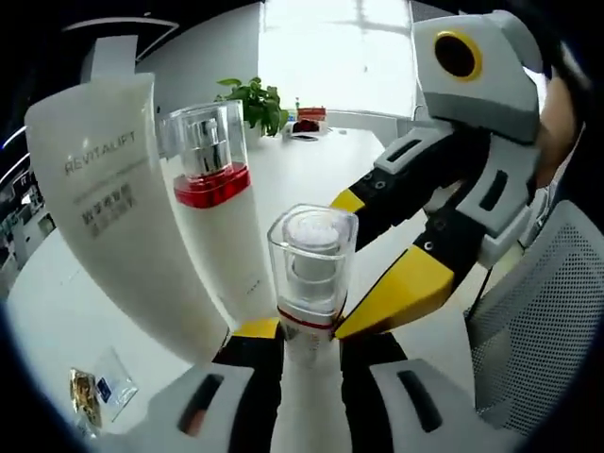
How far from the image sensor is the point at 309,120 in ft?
4.250

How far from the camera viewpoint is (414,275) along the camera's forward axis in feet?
0.207

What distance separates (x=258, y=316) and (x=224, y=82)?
3.137 feet

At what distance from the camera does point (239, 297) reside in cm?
12.4

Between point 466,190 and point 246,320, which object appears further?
point 246,320

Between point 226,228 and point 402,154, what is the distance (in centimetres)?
10.5

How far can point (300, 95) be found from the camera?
1.966 m

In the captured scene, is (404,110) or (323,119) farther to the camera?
(404,110)

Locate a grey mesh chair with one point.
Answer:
(543, 311)

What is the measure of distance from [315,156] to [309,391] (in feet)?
2.107

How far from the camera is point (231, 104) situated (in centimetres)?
8.4

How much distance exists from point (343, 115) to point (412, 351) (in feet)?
7.565

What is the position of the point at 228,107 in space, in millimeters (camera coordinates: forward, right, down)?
(83, -40, -60)

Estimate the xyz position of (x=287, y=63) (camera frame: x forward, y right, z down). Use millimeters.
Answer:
(1755, -226, -1895)

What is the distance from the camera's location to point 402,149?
0.103 meters

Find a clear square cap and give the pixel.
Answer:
(311,269)

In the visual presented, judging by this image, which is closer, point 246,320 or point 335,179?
point 246,320

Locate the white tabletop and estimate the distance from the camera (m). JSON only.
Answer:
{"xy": [311, 160], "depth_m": 0.593}

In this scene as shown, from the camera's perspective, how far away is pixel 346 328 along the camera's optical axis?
0.079 metres

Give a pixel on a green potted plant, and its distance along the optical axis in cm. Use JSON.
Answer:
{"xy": [253, 102], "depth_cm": 66.0}

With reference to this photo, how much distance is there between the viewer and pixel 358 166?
0.546 m
